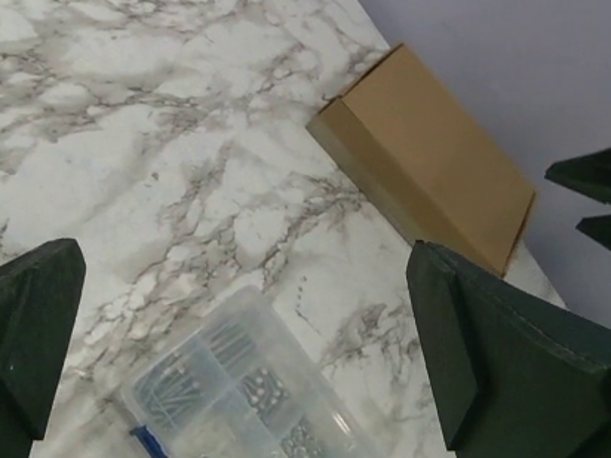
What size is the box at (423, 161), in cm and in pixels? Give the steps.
Physical span ≈ 25.5 cm
Endpoints: (353, 84), (510, 257)
Span in pixels = √((510 - 353)² + (257 - 84)²) = 234 px
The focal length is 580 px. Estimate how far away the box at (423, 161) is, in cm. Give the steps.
Depth = focal length · physical span / span in pixels = 580 · 25.5 / 234 = 63.2 cm
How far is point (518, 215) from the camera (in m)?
0.686
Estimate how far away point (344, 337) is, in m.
0.542
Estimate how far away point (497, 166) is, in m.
0.712
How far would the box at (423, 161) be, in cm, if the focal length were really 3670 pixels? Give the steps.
Depth = focal length · physical span / span in pixels = 3670 · 25.5 / 234 = 399.9 cm
